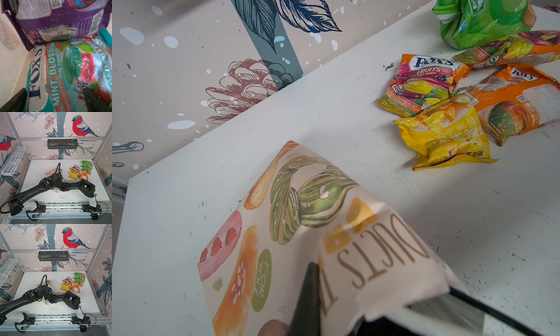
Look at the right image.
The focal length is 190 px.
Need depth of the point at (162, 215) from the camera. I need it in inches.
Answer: Close to 16.3 inches.
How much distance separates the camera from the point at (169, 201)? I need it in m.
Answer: Roughly 0.428 metres from the viewpoint.
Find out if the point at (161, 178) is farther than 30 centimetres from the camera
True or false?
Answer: True
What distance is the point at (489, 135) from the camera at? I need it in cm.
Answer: About 35.2 centimetres.
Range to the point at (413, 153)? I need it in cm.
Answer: Close to 36.5 centimetres.
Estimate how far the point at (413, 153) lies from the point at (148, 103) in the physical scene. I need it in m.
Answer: Roughly 0.612 metres in a straight line.
